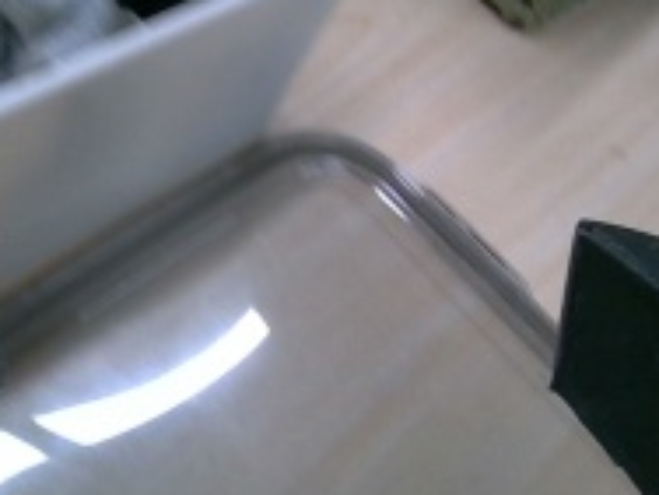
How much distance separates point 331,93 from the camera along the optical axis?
23.7cm

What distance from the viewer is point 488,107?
0.26 m

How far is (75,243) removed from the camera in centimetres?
17.7

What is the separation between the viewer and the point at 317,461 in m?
0.18

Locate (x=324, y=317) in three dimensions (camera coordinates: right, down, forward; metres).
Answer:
(-0.002, 0.018, 0.197)

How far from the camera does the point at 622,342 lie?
0.09 metres

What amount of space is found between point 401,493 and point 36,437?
0.276 ft

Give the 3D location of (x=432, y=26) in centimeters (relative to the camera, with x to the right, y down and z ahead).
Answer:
(3.5, -7.6, 26.8)

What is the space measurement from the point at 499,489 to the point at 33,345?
0.378 ft

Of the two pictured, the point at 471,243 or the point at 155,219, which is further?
the point at 471,243

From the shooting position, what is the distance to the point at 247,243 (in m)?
0.20

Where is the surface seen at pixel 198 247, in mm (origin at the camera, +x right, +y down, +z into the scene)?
(-34, 0, 193)

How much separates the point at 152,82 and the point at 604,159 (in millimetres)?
176

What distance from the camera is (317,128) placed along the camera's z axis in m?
0.23

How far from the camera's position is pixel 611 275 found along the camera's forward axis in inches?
3.57

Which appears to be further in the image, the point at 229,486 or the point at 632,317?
the point at 229,486

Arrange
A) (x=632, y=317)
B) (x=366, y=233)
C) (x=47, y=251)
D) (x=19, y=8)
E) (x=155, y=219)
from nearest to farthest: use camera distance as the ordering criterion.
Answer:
(x=632, y=317) < (x=19, y=8) < (x=47, y=251) < (x=155, y=219) < (x=366, y=233)

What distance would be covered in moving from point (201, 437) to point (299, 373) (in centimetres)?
2.9

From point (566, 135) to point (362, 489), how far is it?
0.14m

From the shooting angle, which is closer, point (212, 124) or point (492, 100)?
point (212, 124)

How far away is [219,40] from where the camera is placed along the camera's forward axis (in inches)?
5.50

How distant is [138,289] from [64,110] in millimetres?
71

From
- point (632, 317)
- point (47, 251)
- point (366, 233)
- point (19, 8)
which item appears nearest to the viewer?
point (632, 317)
